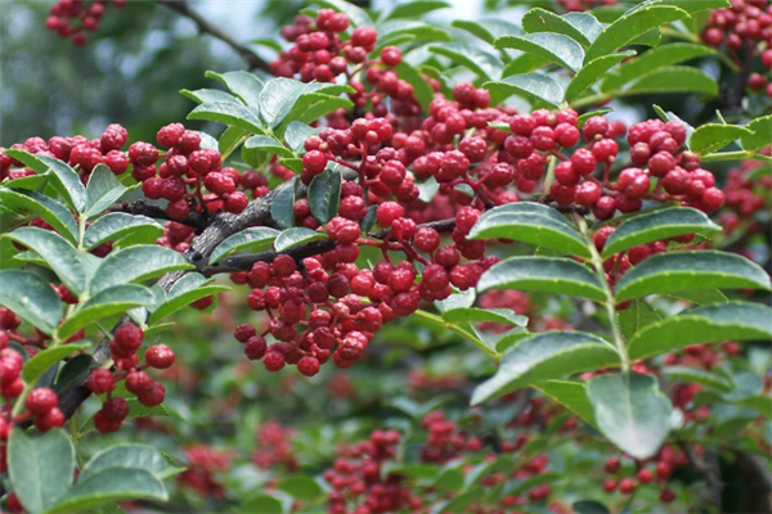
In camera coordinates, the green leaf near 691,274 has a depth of 26 centimetres.
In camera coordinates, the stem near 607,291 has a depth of 28 centimetres.
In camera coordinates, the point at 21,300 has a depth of 27 centimetres.
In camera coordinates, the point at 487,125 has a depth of 37 centimetres.
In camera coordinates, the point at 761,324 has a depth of 25 centimetres.
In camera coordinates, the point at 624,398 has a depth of 25 centimetres.
